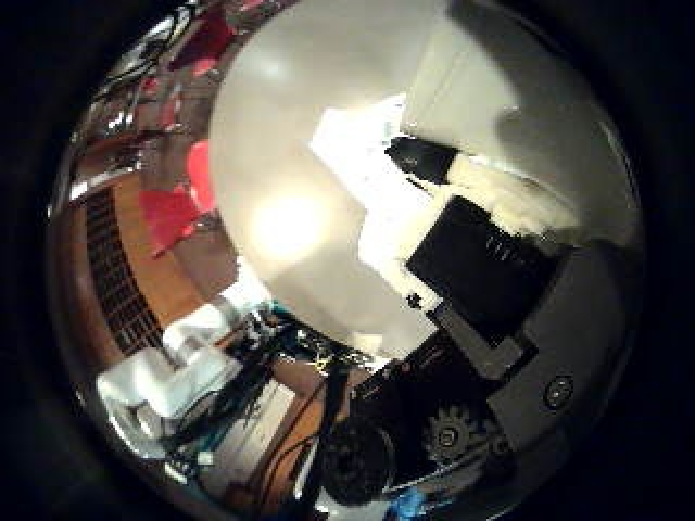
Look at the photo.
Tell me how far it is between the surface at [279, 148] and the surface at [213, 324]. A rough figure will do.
Roughly 41 cm
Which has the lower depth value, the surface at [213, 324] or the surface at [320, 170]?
The surface at [320, 170]
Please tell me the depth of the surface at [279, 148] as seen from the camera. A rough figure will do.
Roughly 24 cm
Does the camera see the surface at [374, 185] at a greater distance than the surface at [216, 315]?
No
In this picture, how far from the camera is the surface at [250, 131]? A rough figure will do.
Roughly 24 cm
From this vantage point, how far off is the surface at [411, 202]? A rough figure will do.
Roughly 20 cm
